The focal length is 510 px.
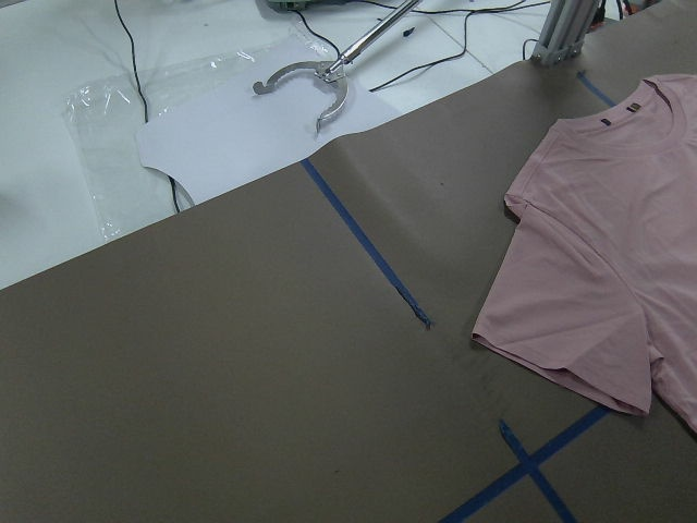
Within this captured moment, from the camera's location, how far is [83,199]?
69.0 centimetres

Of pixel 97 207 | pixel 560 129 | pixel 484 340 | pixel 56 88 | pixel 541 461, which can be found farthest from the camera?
pixel 56 88

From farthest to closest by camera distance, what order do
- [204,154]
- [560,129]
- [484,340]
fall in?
1. [204,154]
2. [560,129]
3. [484,340]

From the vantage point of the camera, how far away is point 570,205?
1.894 ft

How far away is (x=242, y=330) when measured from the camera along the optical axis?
1.613 ft

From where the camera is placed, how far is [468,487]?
16.67 inches

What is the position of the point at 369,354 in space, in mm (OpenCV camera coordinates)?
(20, 86, 481)

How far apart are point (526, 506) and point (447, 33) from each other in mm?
786

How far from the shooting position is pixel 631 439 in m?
0.447

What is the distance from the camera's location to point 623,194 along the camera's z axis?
588mm

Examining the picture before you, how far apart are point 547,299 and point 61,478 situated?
18.64 inches

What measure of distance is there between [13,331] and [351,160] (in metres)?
0.393

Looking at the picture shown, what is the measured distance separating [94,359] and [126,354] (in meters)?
0.030

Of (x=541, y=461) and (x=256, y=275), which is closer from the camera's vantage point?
(x=541, y=461)

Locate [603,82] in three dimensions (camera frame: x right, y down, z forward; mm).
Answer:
(347, -248, 687)

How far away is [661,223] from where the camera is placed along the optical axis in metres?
0.567

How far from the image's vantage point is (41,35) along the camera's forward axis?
0.868 meters

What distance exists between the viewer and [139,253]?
533mm

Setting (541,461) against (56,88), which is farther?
(56,88)

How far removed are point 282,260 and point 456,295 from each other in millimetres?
184

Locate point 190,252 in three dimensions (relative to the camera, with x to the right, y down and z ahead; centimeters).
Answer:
(-16.8, -1.3, 53.4)

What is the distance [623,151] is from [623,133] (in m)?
0.032
